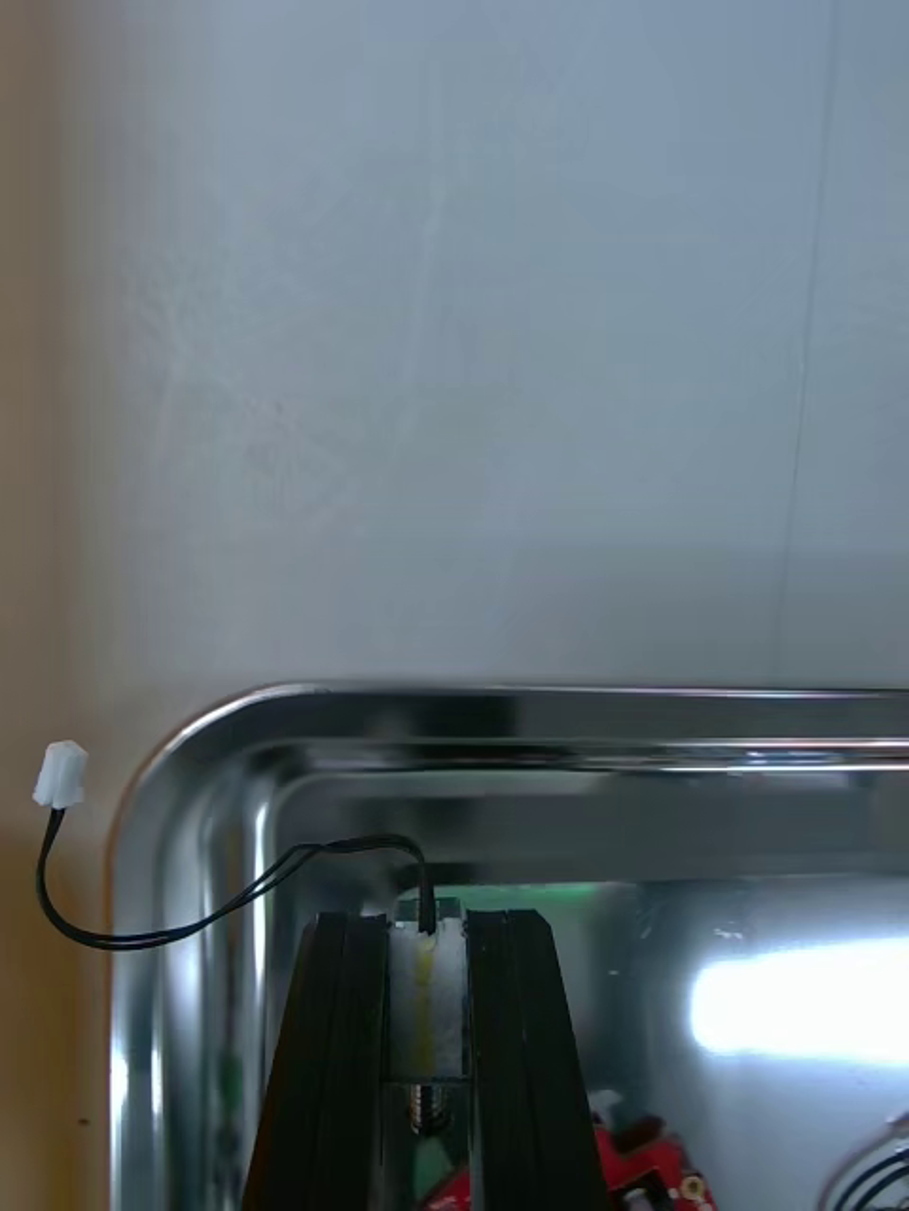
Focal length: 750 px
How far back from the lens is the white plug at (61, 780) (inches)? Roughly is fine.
around 7 in
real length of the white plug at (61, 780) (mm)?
around 16 mm
